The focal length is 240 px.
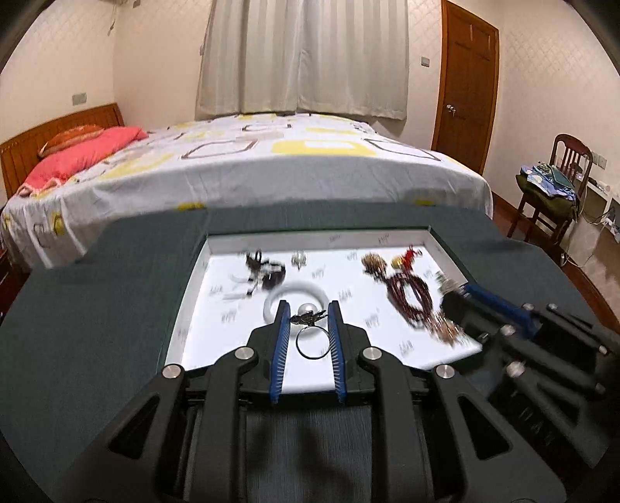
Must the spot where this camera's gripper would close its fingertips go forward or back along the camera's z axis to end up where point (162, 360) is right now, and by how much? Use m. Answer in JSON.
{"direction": "forward", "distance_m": 0.023}

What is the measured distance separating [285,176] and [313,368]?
16.15 inches

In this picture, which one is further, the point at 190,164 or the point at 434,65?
the point at 434,65

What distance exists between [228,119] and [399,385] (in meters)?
1.782

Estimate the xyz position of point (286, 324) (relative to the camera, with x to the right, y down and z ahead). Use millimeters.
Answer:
(-10, 35, 107)

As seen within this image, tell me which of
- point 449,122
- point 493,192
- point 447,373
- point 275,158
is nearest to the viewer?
point 447,373

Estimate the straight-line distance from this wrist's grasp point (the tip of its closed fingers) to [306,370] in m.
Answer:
0.092

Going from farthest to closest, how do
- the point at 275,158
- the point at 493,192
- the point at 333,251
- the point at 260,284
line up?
1. the point at 493,192
2. the point at 275,158
3. the point at 333,251
4. the point at 260,284

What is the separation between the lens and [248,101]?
1485 millimetres

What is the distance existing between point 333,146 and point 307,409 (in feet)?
1.903

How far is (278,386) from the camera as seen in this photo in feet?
0.235

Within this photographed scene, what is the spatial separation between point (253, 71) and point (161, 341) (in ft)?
5.997

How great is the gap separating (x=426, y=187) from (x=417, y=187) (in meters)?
0.028

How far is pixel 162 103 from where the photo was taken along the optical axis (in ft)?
4.642

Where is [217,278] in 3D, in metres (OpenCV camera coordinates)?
(-0.114, 0.035, 0.278)

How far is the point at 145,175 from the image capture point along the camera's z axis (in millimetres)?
467

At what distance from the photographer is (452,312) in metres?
0.114

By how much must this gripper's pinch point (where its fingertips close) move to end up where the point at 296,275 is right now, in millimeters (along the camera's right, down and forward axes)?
(-15, -4, 157)

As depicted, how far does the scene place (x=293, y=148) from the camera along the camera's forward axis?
0.560 meters

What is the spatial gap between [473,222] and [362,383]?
55.5cm

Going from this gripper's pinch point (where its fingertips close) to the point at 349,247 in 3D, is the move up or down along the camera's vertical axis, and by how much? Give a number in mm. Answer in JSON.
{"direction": "up", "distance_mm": 39}

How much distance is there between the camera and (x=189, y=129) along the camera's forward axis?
3.845 feet

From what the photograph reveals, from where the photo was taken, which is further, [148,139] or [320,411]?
[148,139]

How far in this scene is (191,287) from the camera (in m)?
0.239

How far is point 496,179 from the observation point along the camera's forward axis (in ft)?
6.372

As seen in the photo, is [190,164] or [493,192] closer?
[190,164]

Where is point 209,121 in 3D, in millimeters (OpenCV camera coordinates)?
(-736, -950, 1462)
